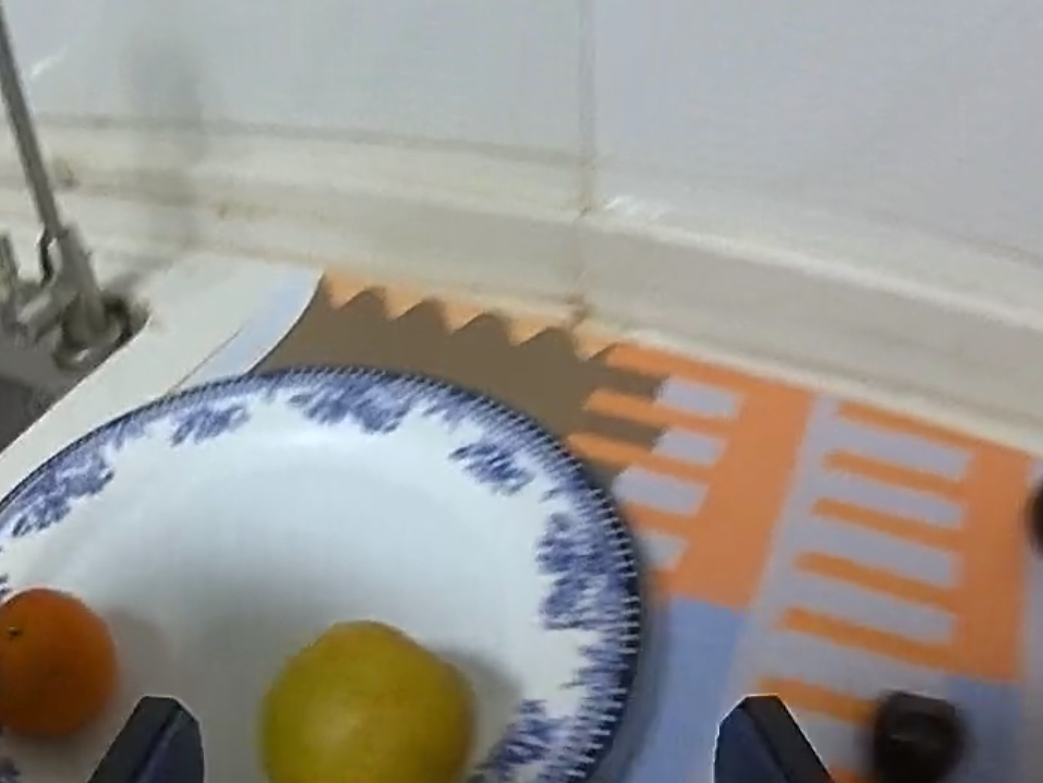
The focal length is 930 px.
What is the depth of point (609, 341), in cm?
34.7
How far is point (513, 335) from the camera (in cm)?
35.8
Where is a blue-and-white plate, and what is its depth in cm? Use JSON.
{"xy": [209, 434], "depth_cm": 32.0}
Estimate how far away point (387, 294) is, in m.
0.382
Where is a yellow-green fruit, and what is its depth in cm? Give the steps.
Location: (366, 723)
Endpoints: (258, 729), (475, 729)
Size in pixels = 475 - 258 = 217 px
True size ≈ 4.8 cm
Distance from the camera = focal length × true size / size in pixels = 930 × 4.8 / 217 = 20.6 cm
